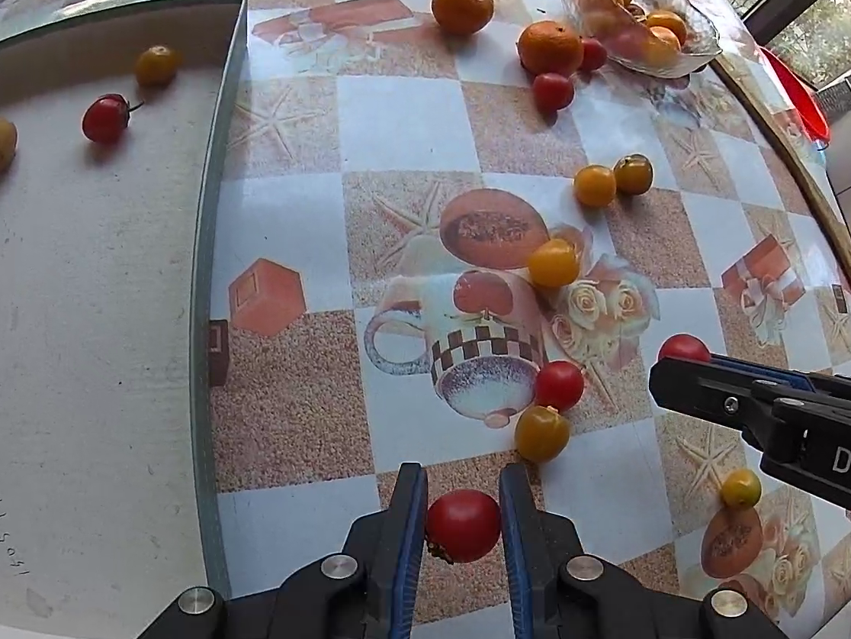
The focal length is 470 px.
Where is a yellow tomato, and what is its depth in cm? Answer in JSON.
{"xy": [541, 432], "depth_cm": 17.5}
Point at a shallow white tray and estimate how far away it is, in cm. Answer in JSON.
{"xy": [105, 284], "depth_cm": 14.6}
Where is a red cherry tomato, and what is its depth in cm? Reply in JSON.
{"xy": [465, 518], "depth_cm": 11.5}
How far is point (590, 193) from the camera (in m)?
0.22
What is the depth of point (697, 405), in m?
0.14
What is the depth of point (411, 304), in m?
0.19
